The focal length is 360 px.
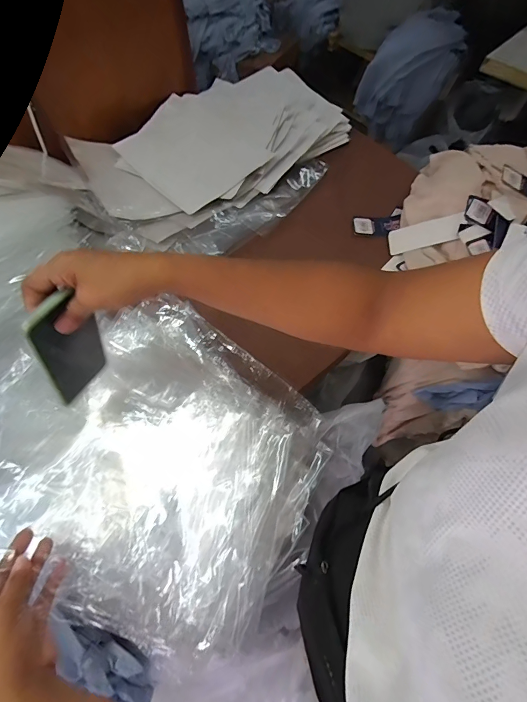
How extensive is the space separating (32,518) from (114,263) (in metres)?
0.329

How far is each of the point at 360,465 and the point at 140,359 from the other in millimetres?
351

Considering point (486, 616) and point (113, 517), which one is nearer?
point (486, 616)

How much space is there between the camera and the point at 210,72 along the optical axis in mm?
1685

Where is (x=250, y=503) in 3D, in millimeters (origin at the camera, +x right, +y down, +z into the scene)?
(-15, 187, 436)

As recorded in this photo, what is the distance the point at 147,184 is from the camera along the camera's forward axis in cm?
67.6

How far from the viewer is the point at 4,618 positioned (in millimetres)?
310

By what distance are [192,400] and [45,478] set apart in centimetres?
20.0

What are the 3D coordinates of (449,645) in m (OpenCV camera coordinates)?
(0.097, 0.155, 0.187)

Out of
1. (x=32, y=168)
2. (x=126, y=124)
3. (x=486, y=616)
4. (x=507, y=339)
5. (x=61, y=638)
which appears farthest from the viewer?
(x=126, y=124)

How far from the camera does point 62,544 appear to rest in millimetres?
412

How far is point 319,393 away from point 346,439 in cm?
26.8

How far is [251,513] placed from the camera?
432 mm

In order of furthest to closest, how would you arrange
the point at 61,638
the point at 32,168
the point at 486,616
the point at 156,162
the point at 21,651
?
the point at 156,162
the point at 32,168
the point at 61,638
the point at 21,651
the point at 486,616

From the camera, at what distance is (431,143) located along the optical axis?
63.50 inches

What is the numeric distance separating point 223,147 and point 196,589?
74.1 cm

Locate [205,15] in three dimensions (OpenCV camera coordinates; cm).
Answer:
(-25.2, -146.3, 155.7)

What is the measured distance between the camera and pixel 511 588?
0.180 meters

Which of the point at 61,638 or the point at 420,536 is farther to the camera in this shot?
the point at 61,638

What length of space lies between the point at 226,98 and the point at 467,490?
2.948 ft

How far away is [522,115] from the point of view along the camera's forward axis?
1308 millimetres

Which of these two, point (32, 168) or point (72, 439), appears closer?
point (72, 439)

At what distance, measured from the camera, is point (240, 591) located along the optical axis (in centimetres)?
38.5
